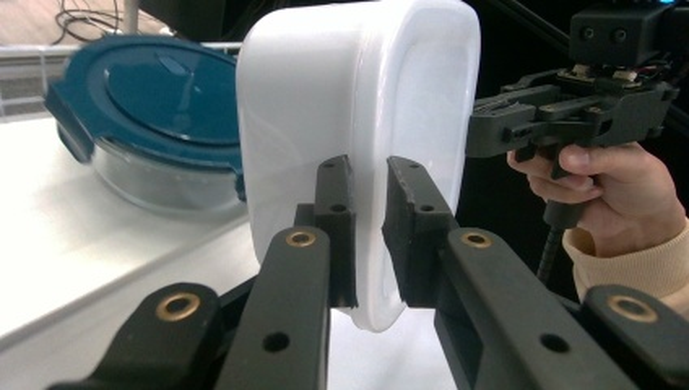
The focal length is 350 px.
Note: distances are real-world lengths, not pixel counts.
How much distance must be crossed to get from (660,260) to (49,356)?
38.9 centimetres

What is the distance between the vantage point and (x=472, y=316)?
61 millimetres

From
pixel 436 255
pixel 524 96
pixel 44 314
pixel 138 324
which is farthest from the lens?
pixel 524 96

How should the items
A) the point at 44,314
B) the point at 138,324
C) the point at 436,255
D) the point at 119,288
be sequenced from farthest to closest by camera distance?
the point at 119,288 > the point at 44,314 > the point at 436,255 > the point at 138,324

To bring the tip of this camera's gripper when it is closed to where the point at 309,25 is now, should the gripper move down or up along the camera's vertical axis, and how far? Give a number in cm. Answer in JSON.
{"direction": "up", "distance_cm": 5.8}

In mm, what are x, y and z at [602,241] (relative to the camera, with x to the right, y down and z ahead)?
(198, 35, 270)

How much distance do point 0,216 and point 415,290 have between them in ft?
0.790

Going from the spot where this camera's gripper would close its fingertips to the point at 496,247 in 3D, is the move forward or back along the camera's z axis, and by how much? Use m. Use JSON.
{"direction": "back", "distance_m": 0.035}

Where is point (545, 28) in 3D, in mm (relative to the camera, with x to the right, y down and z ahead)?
(582, -485, 1017)

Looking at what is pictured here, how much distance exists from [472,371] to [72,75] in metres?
0.254

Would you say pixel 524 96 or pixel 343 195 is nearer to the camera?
pixel 343 195

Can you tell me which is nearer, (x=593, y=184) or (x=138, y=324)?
(x=138, y=324)

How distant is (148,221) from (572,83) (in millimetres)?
297

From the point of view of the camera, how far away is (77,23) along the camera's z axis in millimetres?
1763

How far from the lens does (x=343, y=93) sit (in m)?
0.119

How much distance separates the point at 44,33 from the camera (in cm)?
161.1

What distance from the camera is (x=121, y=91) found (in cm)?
21.6

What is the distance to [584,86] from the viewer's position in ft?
0.737

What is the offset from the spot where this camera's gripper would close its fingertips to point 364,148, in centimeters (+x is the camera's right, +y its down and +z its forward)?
(0.2, -1.1, 1.0)

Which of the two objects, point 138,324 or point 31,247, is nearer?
point 138,324

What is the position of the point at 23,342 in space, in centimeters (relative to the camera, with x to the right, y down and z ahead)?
(-15.9, 7.3, 17.4)

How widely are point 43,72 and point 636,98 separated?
0.377m

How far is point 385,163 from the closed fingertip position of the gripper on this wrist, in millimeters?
19

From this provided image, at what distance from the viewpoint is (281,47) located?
130mm

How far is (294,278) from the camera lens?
0.063 m

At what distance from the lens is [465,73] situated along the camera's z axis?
0.182m
